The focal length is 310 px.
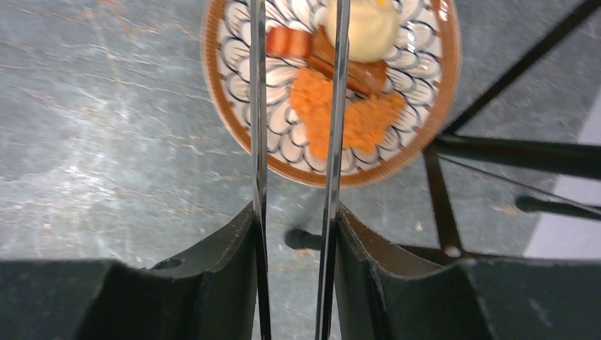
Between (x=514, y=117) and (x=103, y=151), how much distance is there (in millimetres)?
393

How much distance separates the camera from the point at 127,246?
25.7 cm

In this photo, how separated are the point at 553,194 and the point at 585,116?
9.3 centimetres

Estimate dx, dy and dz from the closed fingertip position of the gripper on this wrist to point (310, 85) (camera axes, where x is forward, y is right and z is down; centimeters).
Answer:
(7.5, 1.0, -7.9)

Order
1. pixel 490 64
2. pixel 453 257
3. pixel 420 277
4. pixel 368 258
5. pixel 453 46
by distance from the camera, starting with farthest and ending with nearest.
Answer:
pixel 490 64, pixel 453 46, pixel 453 257, pixel 368 258, pixel 420 277

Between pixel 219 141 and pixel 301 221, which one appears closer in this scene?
pixel 219 141

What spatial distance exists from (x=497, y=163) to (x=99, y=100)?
0.297 m

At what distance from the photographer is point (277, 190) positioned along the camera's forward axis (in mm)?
278

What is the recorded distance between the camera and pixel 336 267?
4.46 inches

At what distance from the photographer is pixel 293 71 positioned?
25.3 cm

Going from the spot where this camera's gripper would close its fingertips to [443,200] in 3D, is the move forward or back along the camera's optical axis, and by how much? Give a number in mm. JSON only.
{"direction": "forward", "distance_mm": 38}

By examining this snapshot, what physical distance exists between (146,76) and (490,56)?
0.319m

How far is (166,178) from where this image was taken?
0.837ft

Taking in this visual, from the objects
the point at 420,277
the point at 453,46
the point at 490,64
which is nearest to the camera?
the point at 420,277

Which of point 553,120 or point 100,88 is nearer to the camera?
point 100,88

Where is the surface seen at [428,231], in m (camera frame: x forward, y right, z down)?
(0.320, 0.136, 0.064)

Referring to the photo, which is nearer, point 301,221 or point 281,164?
point 281,164

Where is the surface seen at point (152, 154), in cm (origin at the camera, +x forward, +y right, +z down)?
(25.0, -12.0, -1.4)

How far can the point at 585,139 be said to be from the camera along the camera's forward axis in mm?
348

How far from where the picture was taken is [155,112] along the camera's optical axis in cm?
24.5

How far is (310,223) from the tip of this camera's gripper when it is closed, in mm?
145

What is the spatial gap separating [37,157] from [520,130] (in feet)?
1.470

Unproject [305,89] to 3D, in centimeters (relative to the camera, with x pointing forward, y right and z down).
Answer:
(22.6, 0.4, -6.0)

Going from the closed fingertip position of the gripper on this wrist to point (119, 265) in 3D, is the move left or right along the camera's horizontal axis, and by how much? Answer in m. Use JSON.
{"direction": "left", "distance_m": 0.019}

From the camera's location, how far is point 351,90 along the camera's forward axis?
0.847ft

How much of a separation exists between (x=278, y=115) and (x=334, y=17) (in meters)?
0.085

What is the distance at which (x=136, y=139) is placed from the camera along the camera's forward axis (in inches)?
9.67
